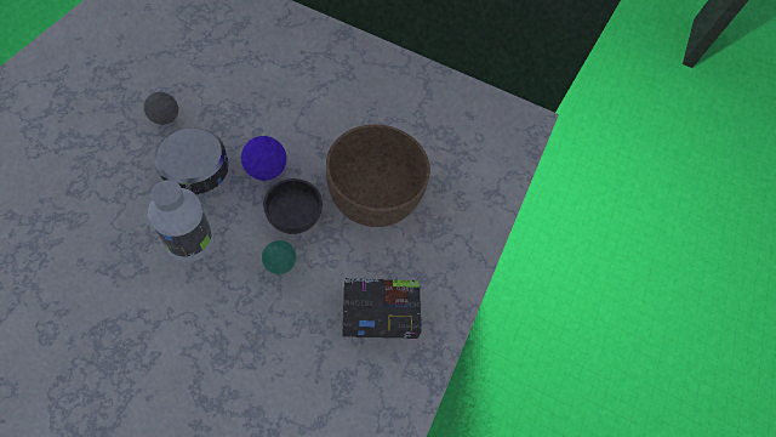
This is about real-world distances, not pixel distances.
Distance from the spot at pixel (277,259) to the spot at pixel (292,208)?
9.2 centimeters.

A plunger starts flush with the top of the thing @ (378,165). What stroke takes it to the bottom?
5.0 centimeters.

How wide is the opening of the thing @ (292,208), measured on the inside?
6.5 centimeters.

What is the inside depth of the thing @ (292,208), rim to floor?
1.6 centimeters.

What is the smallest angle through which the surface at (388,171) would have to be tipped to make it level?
0°.

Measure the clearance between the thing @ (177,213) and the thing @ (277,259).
6.5 centimeters.

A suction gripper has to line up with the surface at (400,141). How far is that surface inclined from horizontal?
87°.

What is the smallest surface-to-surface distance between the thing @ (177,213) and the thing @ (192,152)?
3.5 centimeters.

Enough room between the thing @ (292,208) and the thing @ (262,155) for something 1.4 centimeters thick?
No.

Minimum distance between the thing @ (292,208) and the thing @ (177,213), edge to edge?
6.5 centimeters.

